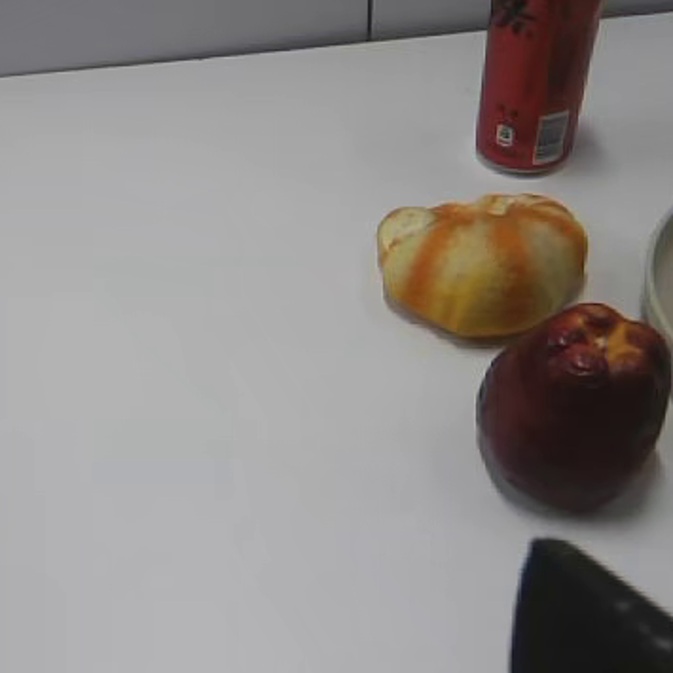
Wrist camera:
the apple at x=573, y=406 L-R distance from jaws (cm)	right 13.0
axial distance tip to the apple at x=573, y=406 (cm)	21.9
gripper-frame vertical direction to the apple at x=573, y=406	down
